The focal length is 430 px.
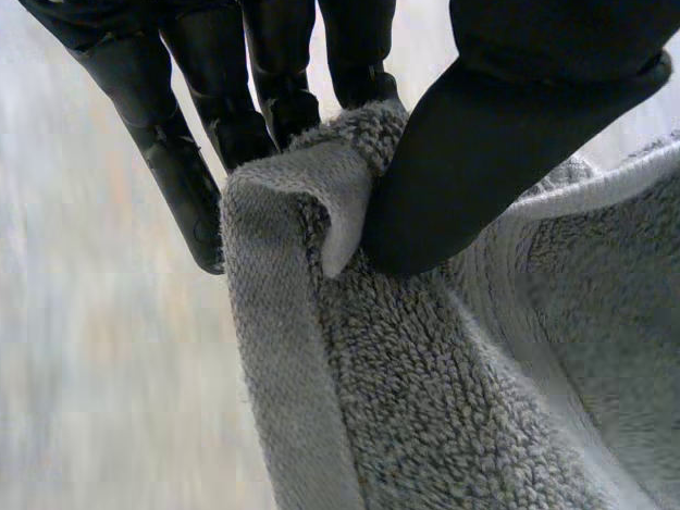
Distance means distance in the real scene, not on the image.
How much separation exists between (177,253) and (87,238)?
0.11 m

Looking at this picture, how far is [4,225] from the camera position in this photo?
1.658 feet

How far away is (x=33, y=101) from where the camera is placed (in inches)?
20.93

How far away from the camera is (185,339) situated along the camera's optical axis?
52.7 centimetres

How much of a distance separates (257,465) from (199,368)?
0.14m

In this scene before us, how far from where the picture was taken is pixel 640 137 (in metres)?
0.74

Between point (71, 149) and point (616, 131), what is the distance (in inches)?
33.10

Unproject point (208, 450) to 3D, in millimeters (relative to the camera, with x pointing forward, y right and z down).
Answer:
(510, -159, 236)

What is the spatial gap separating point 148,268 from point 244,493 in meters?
0.30

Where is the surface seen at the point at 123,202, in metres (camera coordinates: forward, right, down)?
(0.536, -0.273, -0.066)

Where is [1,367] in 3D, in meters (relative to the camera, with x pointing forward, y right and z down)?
(0.482, -0.385, 0.128)

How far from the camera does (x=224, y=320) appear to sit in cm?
54.1

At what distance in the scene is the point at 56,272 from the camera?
0.51 m

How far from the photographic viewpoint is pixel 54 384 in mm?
490

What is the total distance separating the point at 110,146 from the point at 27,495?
41.4 cm

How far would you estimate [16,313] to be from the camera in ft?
1.62

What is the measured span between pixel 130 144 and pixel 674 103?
0.91 metres

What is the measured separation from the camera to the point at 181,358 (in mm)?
522
